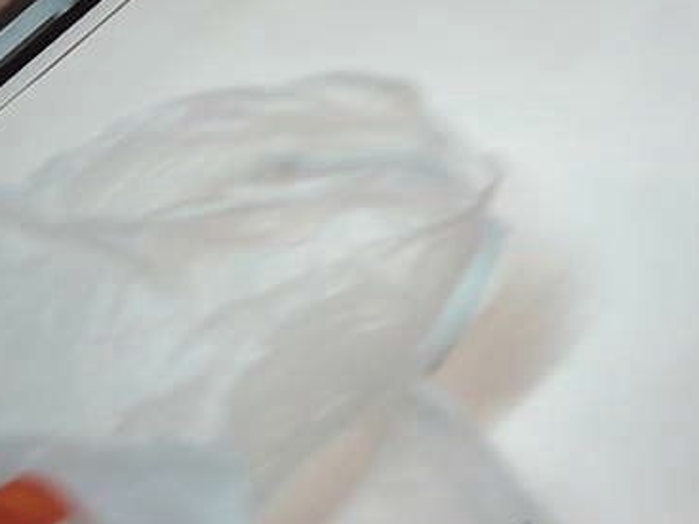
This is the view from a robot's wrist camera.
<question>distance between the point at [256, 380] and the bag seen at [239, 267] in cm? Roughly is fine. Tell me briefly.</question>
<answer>~4 centimeters</answer>
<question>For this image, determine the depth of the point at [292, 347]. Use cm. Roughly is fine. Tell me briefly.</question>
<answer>About 28 centimeters from the camera.</answer>
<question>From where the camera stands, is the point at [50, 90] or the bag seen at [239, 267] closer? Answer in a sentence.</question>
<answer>It's the bag seen at [239, 267].</answer>
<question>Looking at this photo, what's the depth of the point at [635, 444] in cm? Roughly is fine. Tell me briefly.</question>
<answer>About 24 centimeters from the camera.</answer>
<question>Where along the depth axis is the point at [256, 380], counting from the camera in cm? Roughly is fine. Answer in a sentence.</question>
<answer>Its depth is about 27 centimeters.</answer>
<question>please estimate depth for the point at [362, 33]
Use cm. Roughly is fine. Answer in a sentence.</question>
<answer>That's 36 centimeters.</answer>
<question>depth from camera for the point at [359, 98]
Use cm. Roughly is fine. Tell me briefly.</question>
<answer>Around 34 centimeters.</answer>
